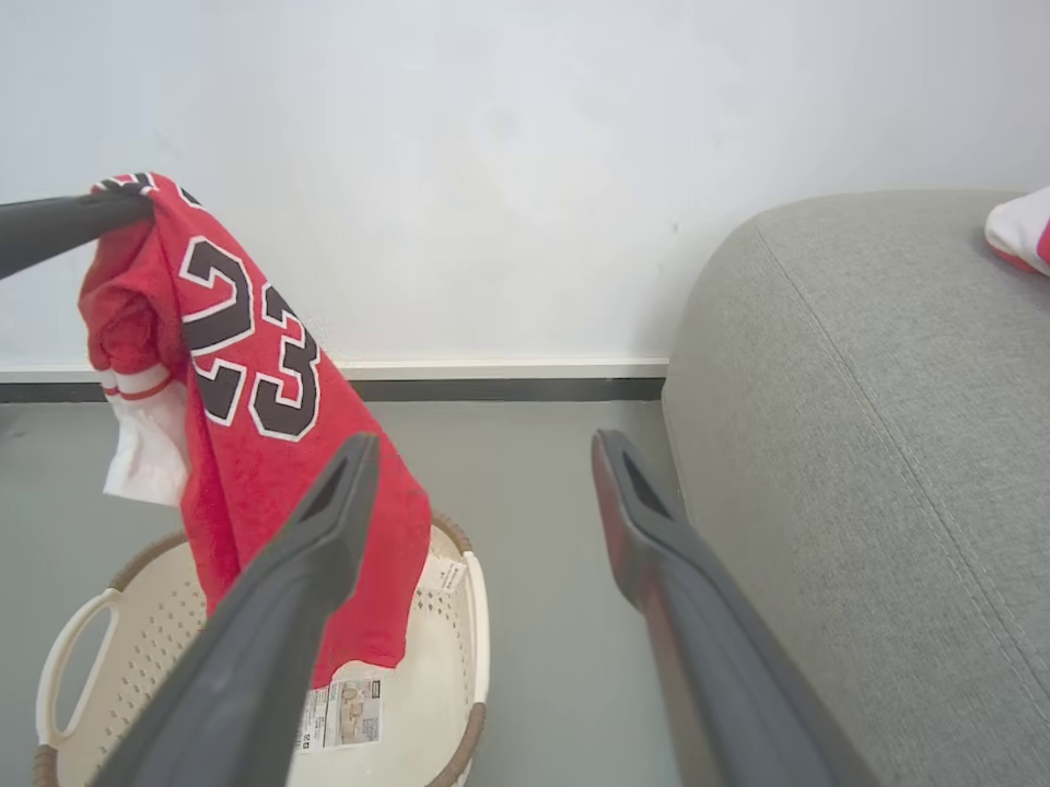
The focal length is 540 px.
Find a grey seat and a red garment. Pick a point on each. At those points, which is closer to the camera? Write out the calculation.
Grey seat: pixel (938, 433), depth ≈ 25.6 cm
Red garment: pixel (181, 298), depth ≈ 21.1 cm
Depths: 21.1 < 25.6
Closer to the camera: red garment
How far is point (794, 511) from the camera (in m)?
0.302
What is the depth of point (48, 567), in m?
0.615
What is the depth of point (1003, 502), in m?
0.222
